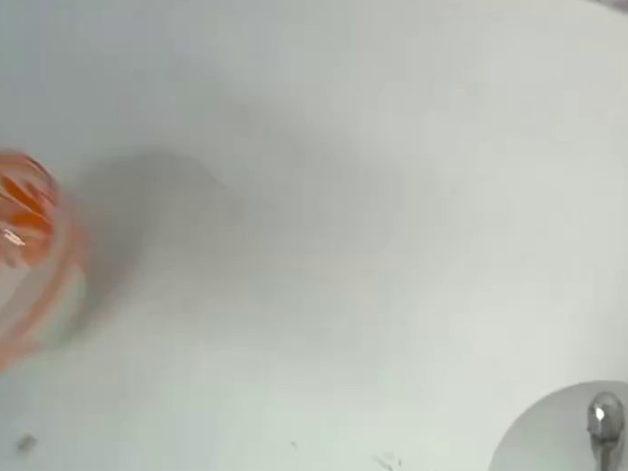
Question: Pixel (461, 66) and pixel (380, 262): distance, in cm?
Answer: Roughly 13.3 centimeters.

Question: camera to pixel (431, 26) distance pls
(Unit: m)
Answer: Roughly 0.404 meters.

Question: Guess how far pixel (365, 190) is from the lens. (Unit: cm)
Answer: Roughly 36.2 centimeters.

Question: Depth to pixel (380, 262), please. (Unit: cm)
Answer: Roughly 33.5 centimeters.

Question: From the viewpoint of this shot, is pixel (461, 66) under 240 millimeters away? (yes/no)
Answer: No.

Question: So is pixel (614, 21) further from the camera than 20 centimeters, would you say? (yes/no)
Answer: Yes.

